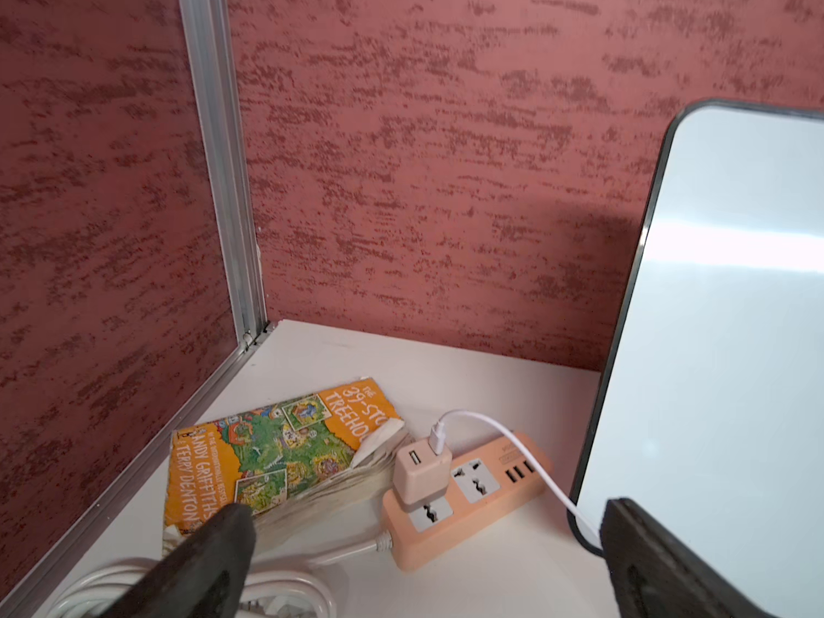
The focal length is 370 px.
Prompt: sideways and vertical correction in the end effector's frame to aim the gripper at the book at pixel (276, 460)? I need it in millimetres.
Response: To line the gripper up with the book at pixel (276, 460) in its own frame, it should move 130 millimetres to the left and 165 millimetres down.

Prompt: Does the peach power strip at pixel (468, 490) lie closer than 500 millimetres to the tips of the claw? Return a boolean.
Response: True

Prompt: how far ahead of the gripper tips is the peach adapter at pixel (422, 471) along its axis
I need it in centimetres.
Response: Approx. 13.2 centimetres.

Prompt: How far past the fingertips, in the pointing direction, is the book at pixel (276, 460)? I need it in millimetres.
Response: 166 millimetres from the fingertips.

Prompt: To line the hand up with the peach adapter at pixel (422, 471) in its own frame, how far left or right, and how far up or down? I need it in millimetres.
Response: It's 4 millimetres to the left and 138 millimetres down in the gripper's frame.

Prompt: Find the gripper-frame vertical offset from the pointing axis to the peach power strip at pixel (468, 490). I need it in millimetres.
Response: The gripper should go 183 millimetres down.

